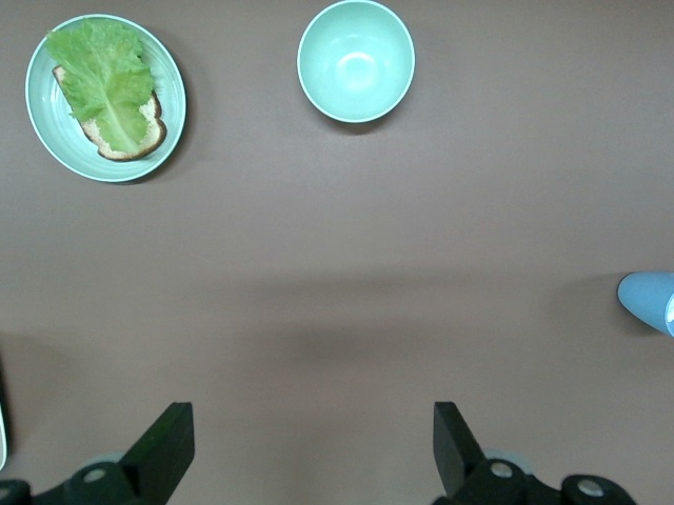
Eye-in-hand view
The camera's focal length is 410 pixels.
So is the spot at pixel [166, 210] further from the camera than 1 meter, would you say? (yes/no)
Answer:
no
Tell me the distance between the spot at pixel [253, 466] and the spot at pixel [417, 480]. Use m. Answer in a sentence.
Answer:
I get 0.247 meters.
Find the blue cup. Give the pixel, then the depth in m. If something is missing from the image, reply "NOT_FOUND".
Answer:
[648, 300], 0.492 meters
